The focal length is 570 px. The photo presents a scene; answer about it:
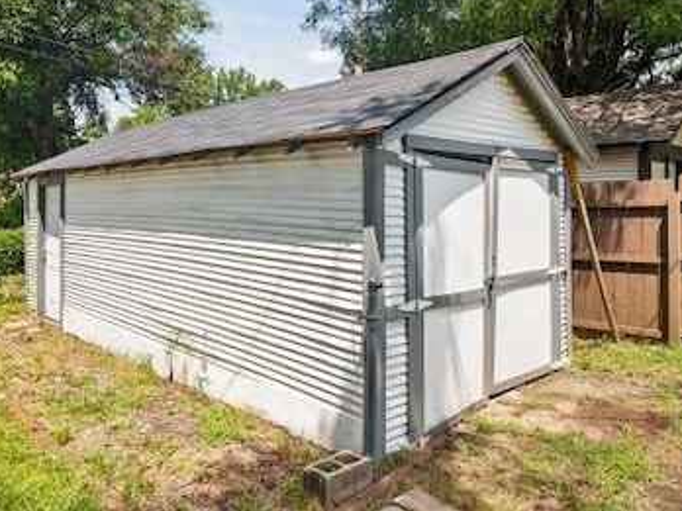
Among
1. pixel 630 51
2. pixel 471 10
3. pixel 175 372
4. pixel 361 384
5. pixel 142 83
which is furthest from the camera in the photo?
pixel 142 83

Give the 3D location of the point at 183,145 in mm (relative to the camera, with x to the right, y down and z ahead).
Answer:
(-1735, -1209, 6052)

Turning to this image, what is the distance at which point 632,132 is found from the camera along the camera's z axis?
10.8 metres

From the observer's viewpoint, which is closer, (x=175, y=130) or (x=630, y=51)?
(x=175, y=130)

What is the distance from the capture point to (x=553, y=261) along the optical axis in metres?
6.56

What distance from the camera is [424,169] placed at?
15.3 feet

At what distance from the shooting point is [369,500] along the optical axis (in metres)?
3.98

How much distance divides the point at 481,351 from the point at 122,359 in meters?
4.55

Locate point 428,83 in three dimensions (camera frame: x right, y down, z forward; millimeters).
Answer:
(759, -1535, 4989)

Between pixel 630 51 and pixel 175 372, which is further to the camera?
pixel 630 51

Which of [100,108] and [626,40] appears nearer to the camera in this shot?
[626,40]

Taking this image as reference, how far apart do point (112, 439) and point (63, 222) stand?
5.07m

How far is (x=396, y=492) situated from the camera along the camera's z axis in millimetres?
4079

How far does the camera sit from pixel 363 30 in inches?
620

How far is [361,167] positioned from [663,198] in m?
4.65

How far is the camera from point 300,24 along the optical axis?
17.6 m

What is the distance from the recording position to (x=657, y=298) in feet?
24.0

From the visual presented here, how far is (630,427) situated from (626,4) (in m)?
8.85

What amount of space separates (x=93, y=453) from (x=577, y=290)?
6.24 meters

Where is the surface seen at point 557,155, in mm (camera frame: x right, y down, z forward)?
(2435, -1155, 6572)

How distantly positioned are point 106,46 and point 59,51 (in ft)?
6.14

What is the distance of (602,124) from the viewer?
11.4 meters

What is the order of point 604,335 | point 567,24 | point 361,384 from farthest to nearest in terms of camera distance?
point 567,24 → point 604,335 → point 361,384
